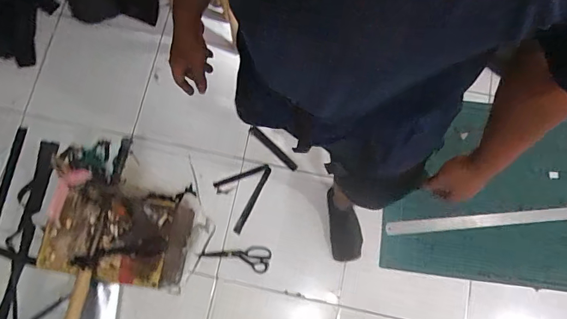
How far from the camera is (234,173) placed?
4.501 feet

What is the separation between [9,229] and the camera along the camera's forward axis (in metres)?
1.29

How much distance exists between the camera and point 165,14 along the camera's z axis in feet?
4.84

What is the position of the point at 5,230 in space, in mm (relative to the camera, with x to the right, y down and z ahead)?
(-901, 232, 1287)

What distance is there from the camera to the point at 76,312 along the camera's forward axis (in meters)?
1.03

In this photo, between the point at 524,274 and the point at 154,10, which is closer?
the point at 524,274

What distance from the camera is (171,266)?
1.14 metres

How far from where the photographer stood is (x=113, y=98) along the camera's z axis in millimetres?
1504

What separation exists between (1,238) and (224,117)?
819 millimetres

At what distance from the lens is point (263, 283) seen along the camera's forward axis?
1265mm

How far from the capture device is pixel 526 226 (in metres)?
1.32

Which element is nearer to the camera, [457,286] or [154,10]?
[457,286]

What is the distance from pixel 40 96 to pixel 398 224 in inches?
52.51

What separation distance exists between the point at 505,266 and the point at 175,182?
1.09 m

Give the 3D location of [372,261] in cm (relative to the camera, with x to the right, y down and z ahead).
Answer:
(28.5, 32.8, 129.5)

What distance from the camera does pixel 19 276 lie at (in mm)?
1268

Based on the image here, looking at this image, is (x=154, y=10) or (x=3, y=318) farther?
(x=154, y=10)

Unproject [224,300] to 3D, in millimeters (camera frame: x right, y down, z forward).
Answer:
(-187, 448, 1268)

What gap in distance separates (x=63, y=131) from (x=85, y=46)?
335mm

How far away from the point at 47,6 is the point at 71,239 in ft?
3.09

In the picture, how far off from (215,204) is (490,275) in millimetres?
909
